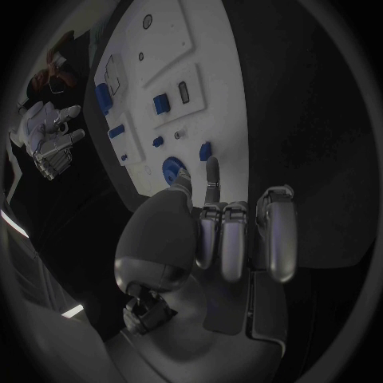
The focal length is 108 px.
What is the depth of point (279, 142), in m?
0.111
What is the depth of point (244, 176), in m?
0.158
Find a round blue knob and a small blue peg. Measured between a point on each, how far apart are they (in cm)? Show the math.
Round blue knob: pixel (171, 169), depth ~ 20.5 cm
Small blue peg: pixel (204, 148), depth ~ 14.9 cm
Difference in the image plane ~ 5.9 cm
Depth difference = 20.5 - 14.9 = 5.6 cm
Total distance = sqrt(difference in the image plane**2 + depth difference**2) = sqrt(5.9**2 + 5.6**2) = 8.1 cm
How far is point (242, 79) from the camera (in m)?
0.095
